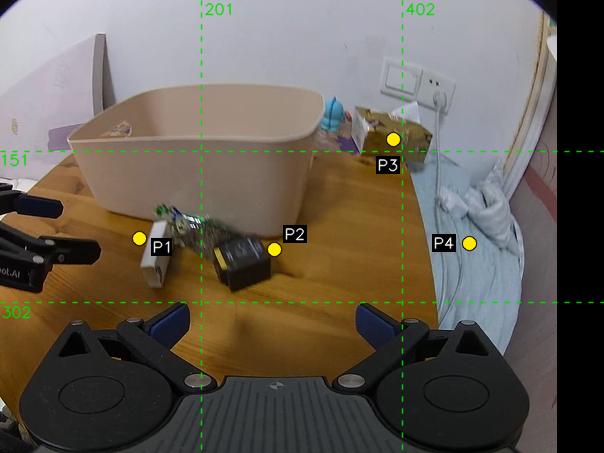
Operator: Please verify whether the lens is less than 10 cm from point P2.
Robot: no
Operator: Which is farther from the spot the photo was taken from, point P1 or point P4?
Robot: point P4
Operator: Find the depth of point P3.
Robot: 39.1 cm
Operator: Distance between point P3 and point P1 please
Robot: 41.8 cm
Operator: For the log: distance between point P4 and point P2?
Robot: 36.8 cm
